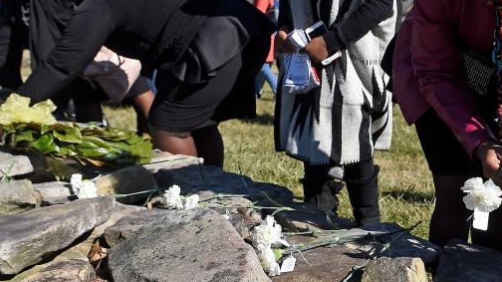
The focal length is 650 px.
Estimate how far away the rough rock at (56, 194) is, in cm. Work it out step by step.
Edge pixels: (33, 185), (74, 198)
True size ~ 18.1 cm
Size in the image = sqrt((74 - 33)**2 + (198 - 185)**2) = 43 px
Depth = focal length * true size / size in the image = 650 * 18.1 / 43 = 273.6 cm
